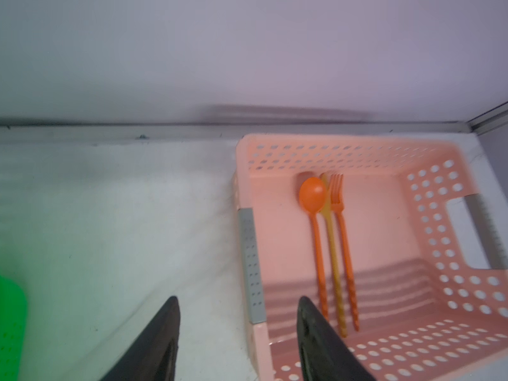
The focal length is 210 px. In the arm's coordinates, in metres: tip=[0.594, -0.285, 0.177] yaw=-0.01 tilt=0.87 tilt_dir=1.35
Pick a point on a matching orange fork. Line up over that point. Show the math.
Matching orange fork: pixel (336, 187)
Spot straight below the gripper: (206, 292)
Error right in the image ~ 0.169 m
Error up in the image ~ 0.120 m
Image right, in the arm's axes = (cos(yaw), sin(yaw)) = (cos(-0.01), sin(-0.01)) = (1.000, -0.010)
Image up, in the arm's axes = (-sin(yaw), cos(yaw)) = (0.010, 1.000)
Move = error right * image right + error up * image up = 0.169 * (1.000, -0.010) + 0.120 * (0.010, 1.000) = (0.170, 0.118) m
Goal = tip + move = (0.594, -0.285) + (0.170, 0.118) = (0.764, -0.167) m
Length of the move = sqrt(0.170**2 + 0.118**2) = 0.207 m
Lined up already (within 0.02 m)? 0.207 >= 0.02, so no
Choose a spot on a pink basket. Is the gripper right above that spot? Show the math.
Pink basket: pixel (446, 316)
Spot straight below the gripper: (206, 292)
Error right in the image ~ 0.307 m
Error up in the image ~ -0.033 m
Image right, in the arm's axes = (cos(yaw), sin(yaw)) = (cos(-0.01), sin(-0.01)) = (1.000, -0.010)
Image up, in the arm's axes = (-sin(yaw), cos(yaw)) = (0.010, 1.000)
Move = error right * image right + error up * image up = 0.307 * (1.000, -0.010) + (-0.033) * (0.010, 1.000) = (0.307, -0.036) m
Goal = tip + move = (0.594, -0.285) + (0.307, -0.036) = (0.901, -0.321) m
Length of the move = sqrt(0.307**2 + (-0.036)**2) = 0.309 m
Lined up (within 0.02 m)? 0.309 >= 0.02, so no
